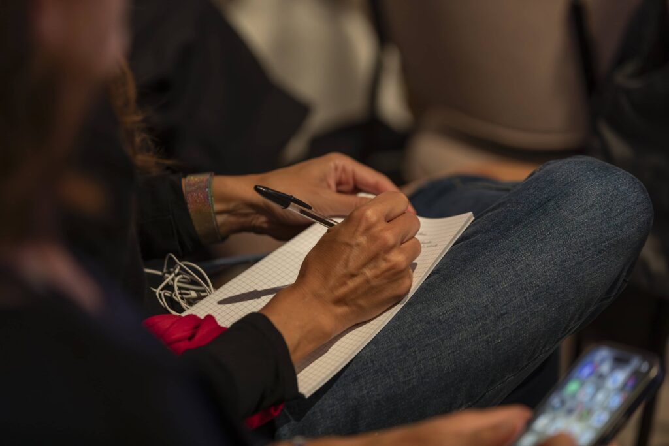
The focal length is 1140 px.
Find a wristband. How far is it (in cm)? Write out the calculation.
Location: (202, 206)
Edge pixels: (195, 174), (210, 244)
Size in the image = √((210 − 195)² + (244 − 174)²) = 72 px
True size ≈ 5.9 cm
Depth = focal length × true size / size in the image = 1140 × 5.9 / 72 = 93.4 cm
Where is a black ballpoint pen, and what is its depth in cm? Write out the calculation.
Location: (294, 205)
Edge pixels: (255, 187), (334, 224)
Size in the image = √((334 − 255)² + (224 − 187)²) = 87 px
True size ≈ 6.8 cm
Depth = focal length × true size / size in the image = 1140 × 6.8 / 87 = 89.1 cm
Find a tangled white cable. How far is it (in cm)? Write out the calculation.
Location: (180, 283)
Edge pixels: (144, 271), (213, 292)
Size in the image = √((213 − 144)² + (292 − 271)²) = 72 px
True size ≈ 5.5 cm
Depth = focal length × true size / size in the image = 1140 × 5.5 / 72 = 87.1 cm
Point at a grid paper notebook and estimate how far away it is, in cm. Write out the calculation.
Location: (285, 275)
Edge pixels: (185, 313), (472, 219)
Size in the image = √((472 − 185)² + (313 − 219)²) = 302 px
True size ≈ 22.4 cm
Depth = focal length × true size / size in the image = 1140 × 22.4 / 302 = 84.6 cm
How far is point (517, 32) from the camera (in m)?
1.24
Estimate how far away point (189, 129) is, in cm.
127.2
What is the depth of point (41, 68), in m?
0.61
